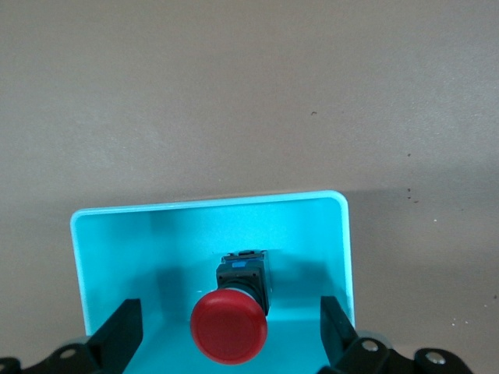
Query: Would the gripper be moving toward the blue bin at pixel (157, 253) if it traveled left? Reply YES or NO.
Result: YES.
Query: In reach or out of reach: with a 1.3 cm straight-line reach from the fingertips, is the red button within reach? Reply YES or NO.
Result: NO.
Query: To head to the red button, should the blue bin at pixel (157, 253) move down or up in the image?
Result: Down.
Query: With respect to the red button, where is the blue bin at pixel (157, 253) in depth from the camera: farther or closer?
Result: Farther.
